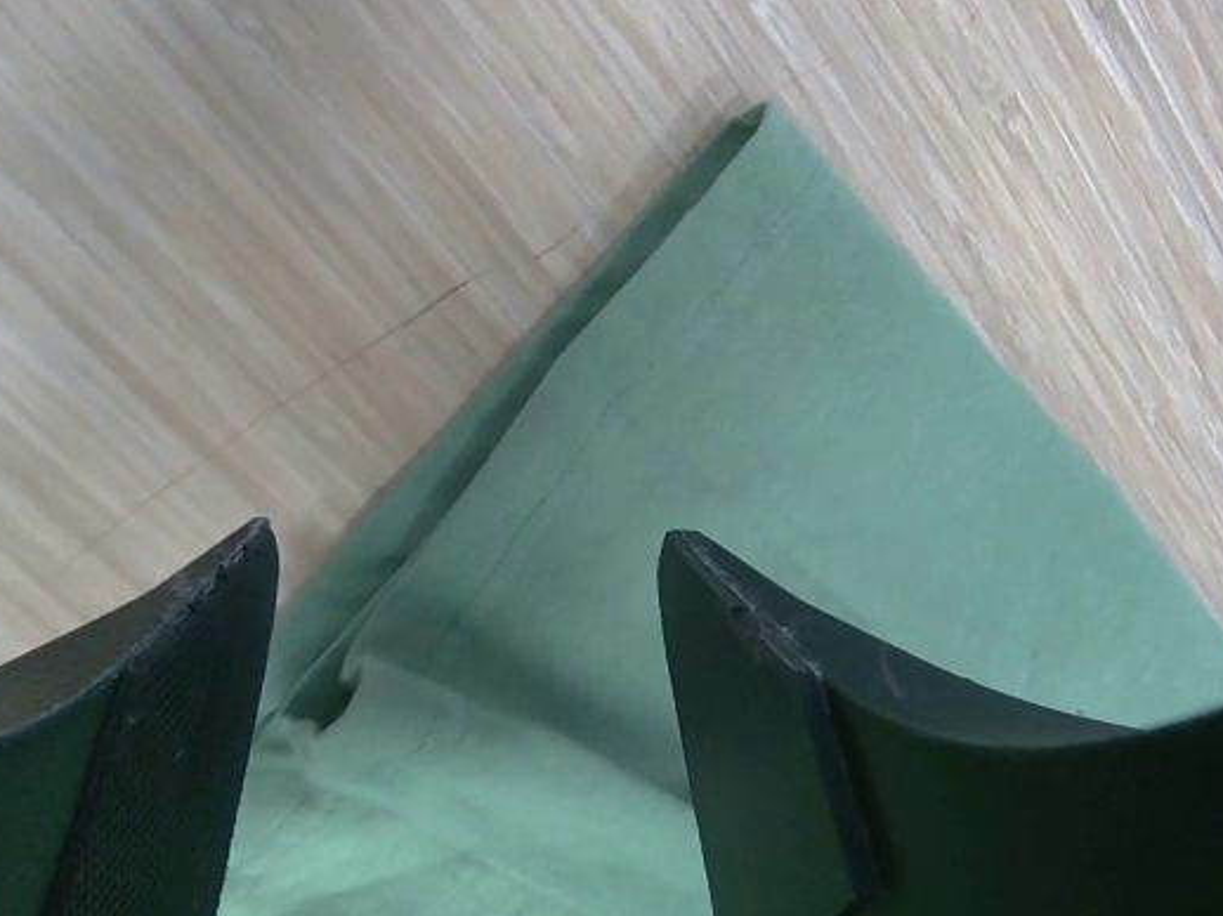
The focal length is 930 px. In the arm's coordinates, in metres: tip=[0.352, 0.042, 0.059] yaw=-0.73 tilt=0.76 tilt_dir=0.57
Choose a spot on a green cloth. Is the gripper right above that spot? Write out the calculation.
Green cloth: at (759, 383)
Going straight down, the gripper lands at: (421, 493)
Offset right in the image ≈ 0.073 m
Offset up in the image ≈ 0.021 m
Image right, in the arm's axes = (cos(yaw), sin(yaw)) = (cos(-0.73), sin(-0.73)) = (0.745, -0.667)
Image up, in the arm's axes = (-sin(yaw), cos(yaw)) = (0.667, 0.745)
Move = offset right × image right + offset up × image up = 0.073 × (0.745, -0.667) + 0.021 × (0.667, 0.745) = (0.068, -0.033) m
New position = tip + move = (0.352, 0.042) + (0.068, -0.033) = (0.420, 0.009) m
Distance to move = √(0.068² + (-0.033)²) = 0.076 m
Lined up (within 0.02 m)? 0.076 ≥ 0.02, so no
